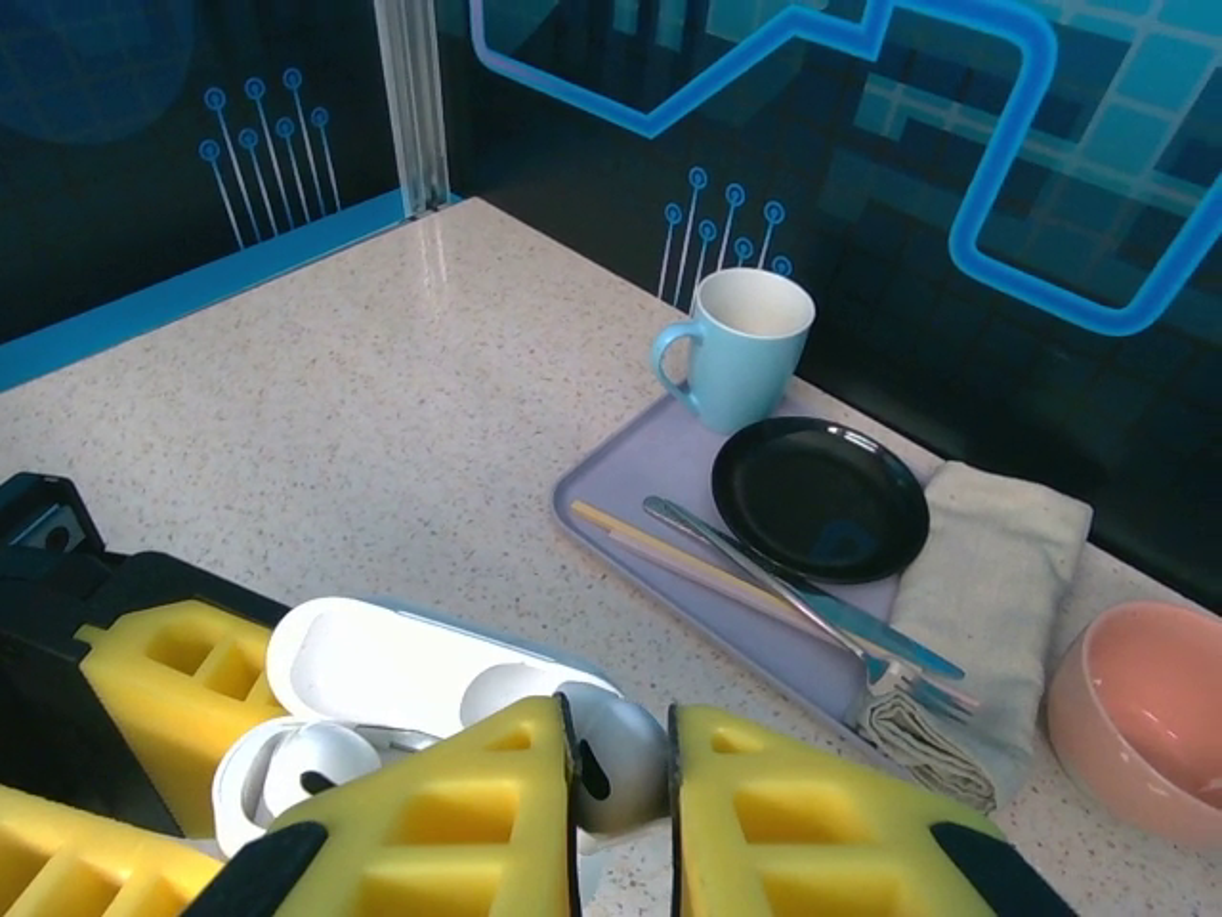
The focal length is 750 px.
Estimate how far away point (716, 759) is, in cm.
7.4
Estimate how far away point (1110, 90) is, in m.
0.402
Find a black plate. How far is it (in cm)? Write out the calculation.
Position in the image: (808, 488)
Edge pixels: (723, 449), (921, 548)
Size in pixels = √((921 - 723)² + (548 - 449)²) = 221 px
Physical size ≈ 14.8 cm
Depth = focal length × physical size / size in pixels = 750 × 14.8 / 221 = 50.2 cm
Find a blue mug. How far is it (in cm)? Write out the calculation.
Position in the image: (757, 362)
Edge pixels: (689, 407), (789, 280)
Size in pixels = √((789 - 689)² + (407 - 280)²) = 162 px
Physical size ≈ 11.7 cm
Depth = focal length × physical size / size in pixels = 750 × 11.7 / 162 = 54.2 cm
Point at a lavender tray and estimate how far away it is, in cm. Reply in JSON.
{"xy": [663, 453], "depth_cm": 55.5}
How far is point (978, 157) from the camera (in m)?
0.461
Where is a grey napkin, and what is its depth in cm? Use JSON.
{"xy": [982, 593], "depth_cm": 46.5}
